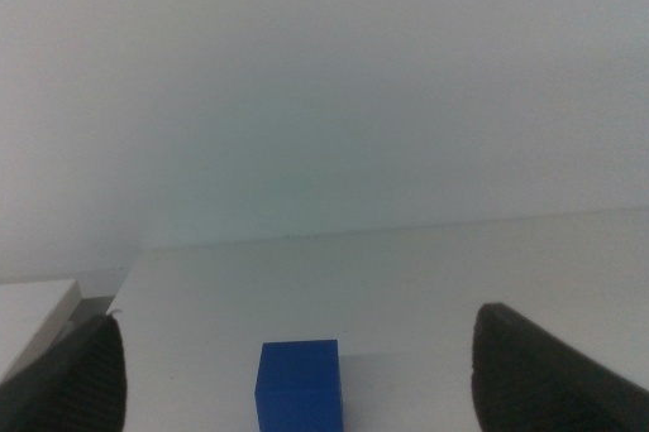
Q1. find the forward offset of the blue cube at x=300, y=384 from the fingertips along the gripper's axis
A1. About 17.9 centimeters, forward only.

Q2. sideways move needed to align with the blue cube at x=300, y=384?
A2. 0.9 centimeters to the right to line up with the blue cube at x=300, y=384.

